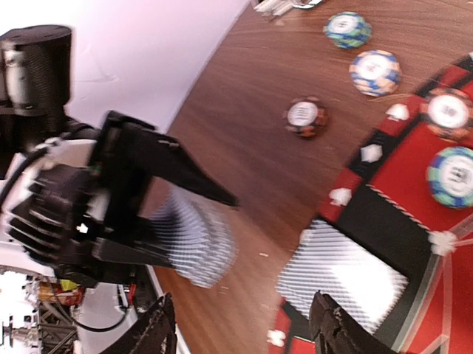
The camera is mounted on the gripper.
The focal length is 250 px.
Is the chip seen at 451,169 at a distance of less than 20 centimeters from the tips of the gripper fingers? Yep
